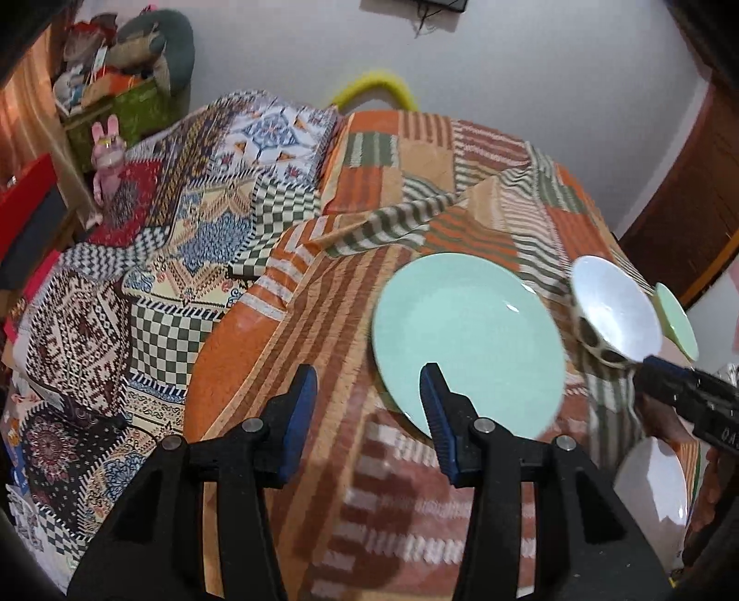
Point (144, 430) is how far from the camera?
Maybe 24.9 cm.
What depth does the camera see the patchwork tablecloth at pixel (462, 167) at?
Its depth is about 51.2 cm.
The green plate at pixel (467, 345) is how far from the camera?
The camera is 22.5 cm from the green plate at pixel (467, 345).
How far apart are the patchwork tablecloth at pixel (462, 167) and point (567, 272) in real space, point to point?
The distance is about 31.9 cm.
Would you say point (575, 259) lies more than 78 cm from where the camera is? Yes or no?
no
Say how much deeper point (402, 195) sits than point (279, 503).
Point (402, 195) sits 26.0 cm further back.
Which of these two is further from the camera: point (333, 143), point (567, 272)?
point (333, 143)
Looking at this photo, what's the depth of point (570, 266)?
31.8 cm.
